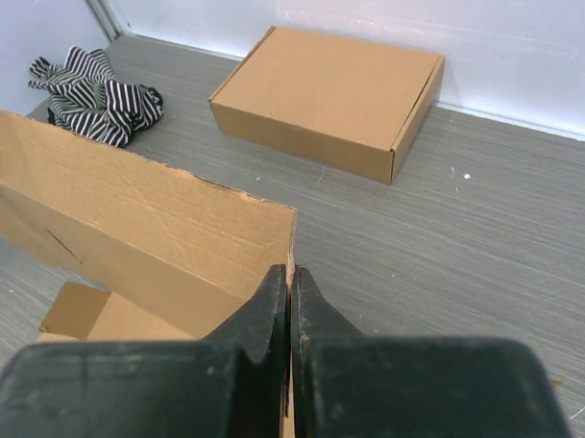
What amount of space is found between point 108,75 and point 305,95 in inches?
14.34

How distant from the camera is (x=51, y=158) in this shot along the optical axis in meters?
0.240

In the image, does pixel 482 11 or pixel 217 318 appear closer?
pixel 217 318

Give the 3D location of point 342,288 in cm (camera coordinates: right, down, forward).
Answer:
(5.3, 7.4, 40.0)

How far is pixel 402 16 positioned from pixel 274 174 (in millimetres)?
262

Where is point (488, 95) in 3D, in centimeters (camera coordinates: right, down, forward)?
(26.4, -16.6, 50.6)

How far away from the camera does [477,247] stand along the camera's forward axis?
1.326ft

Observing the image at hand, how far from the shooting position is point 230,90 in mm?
515

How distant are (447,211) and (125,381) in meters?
0.446

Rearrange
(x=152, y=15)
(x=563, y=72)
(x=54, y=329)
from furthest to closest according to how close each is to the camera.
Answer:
(x=152, y=15) > (x=563, y=72) > (x=54, y=329)

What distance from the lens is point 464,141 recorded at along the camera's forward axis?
1.596 ft

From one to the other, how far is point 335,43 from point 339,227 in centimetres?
27.4

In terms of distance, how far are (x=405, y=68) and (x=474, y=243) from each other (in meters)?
0.239

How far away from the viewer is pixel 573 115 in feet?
1.540

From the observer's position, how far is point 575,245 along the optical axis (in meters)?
0.389

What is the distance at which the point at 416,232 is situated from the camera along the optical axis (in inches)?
16.72

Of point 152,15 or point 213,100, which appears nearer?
point 213,100

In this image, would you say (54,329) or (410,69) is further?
(410,69)

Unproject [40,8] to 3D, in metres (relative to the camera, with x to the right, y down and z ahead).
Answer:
(-0.450, -0.377, 0.675)

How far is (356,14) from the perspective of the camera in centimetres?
51.6

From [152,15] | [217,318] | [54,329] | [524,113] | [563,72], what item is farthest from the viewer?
[152,15]

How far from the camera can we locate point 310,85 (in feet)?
1.628

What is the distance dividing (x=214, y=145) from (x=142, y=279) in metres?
0.311
